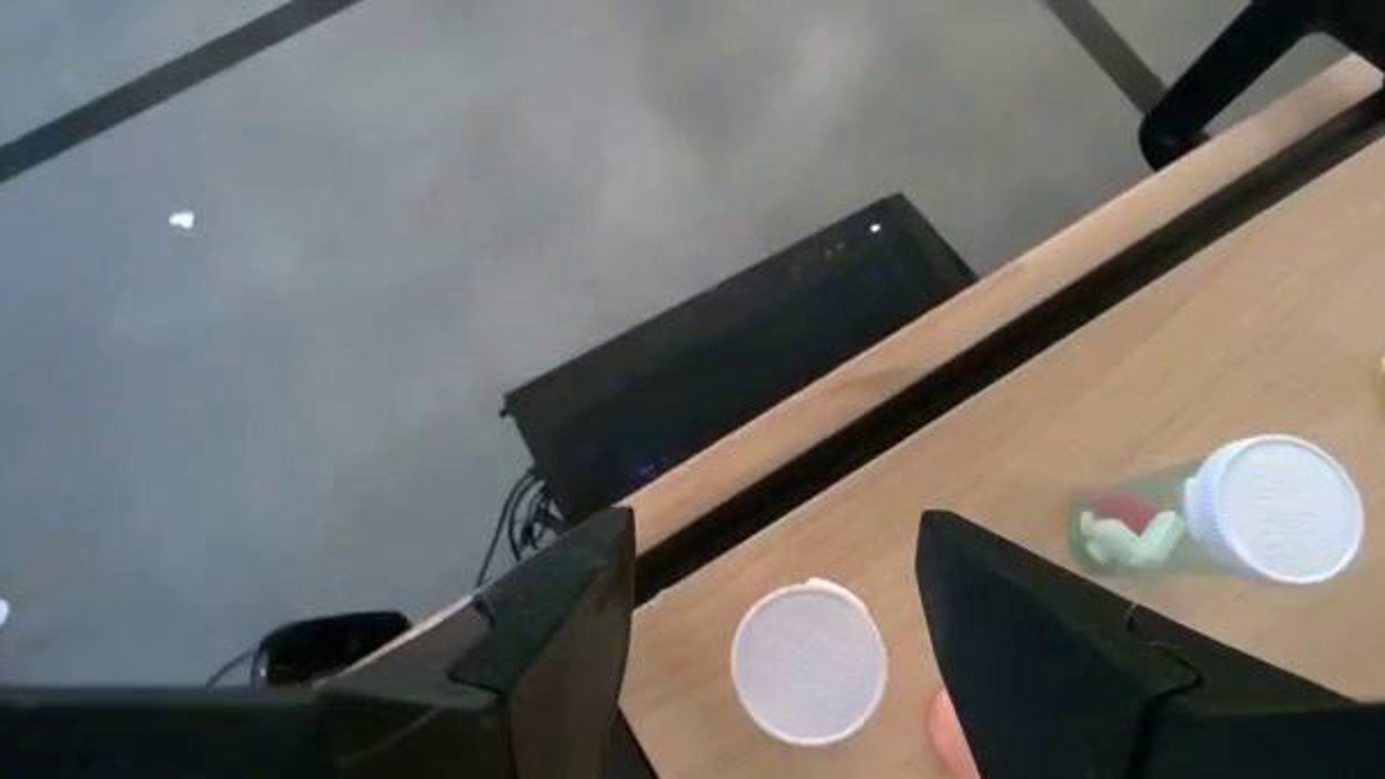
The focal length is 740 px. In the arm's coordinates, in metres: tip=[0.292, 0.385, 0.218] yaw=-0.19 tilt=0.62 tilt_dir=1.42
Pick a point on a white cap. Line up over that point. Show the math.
White cap: at (805, 640)
Spot straight below the gripper: (773, 577)
Gap right in the image ≈ 0.008 m
Gap up in the image ≈ -0.015 m
Image right, in the arm's axes = (cos(yaw), sin(yaw)) = (cos(-0.19), sin(-0.19)) = (0.982, -0.189)
Image up, in the arm's axes = (-sin(yaw), cos(yaw)) = (0.189, 0.982)
Move = gap right · image right + gap up · image up = 0.008 · (0.982, -0.189) + (-0.015) · (0.189, 0.982) = (0.005, -0.016) m
New position = tip + move = (0.292, 0.385) + (0.005, -0.016) = (0.297, 0.369) m
Distance to move = √(0.005² + (-0.016)²) = 0.017 m
Lined up before moving (within 0.02 m)? 0.017 < 0.02, so yes
